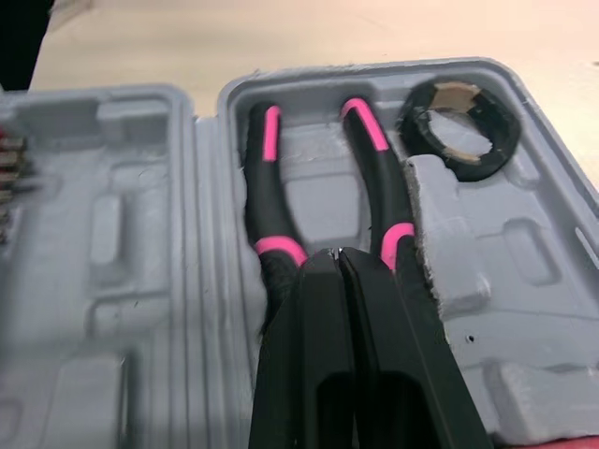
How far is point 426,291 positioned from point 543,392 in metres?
0.04

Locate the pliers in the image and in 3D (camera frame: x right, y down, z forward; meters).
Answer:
(264, 187), at (-0.013, -0.012, 0.121)

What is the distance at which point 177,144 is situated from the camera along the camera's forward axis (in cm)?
12.5

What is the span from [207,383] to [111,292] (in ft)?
0.15

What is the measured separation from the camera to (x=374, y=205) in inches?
4.89

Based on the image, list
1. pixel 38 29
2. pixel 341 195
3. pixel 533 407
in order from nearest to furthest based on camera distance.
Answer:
1. pixel 533 407
2. pixel 341 195
3. pixel 38 29

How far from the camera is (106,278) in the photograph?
0.377ft

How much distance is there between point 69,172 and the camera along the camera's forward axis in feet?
0.45

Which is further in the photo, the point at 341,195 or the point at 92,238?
the point at 341,195

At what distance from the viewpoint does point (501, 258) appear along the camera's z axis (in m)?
0.12

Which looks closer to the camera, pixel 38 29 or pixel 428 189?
pixel 428 189

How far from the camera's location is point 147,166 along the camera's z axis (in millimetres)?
140

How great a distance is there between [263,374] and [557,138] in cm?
13.6

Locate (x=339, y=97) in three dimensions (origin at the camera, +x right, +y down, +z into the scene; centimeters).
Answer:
(1.5, -5.3, 15.3)

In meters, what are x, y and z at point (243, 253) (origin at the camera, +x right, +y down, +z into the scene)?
(-0.018, 0.009, 0.110)

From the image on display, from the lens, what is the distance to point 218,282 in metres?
0.10

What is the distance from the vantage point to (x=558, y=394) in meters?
0.10

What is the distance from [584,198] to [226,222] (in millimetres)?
122
